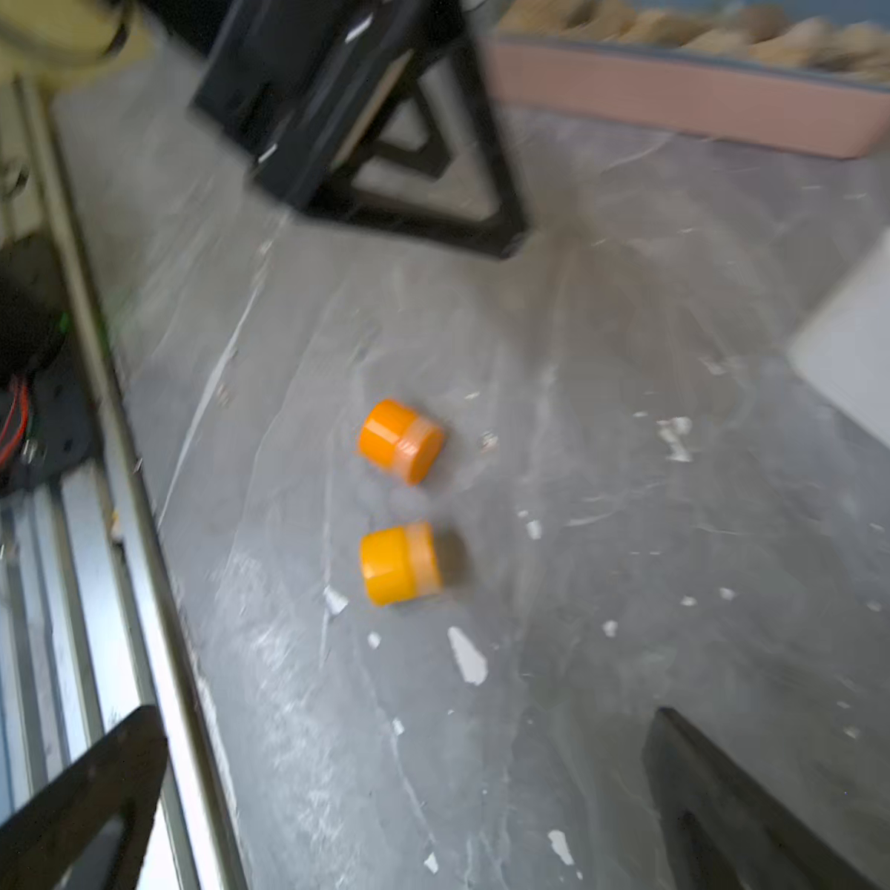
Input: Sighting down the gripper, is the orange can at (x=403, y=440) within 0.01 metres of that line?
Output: no
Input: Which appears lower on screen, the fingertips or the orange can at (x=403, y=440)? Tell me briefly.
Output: The fingertips are lower in the 2D image.
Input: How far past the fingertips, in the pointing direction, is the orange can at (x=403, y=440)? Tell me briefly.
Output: That'd be 0.17 metres.
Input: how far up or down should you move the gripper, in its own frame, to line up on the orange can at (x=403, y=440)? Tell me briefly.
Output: Move 0.02 metres down.
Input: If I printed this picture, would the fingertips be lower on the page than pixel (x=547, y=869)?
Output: No.
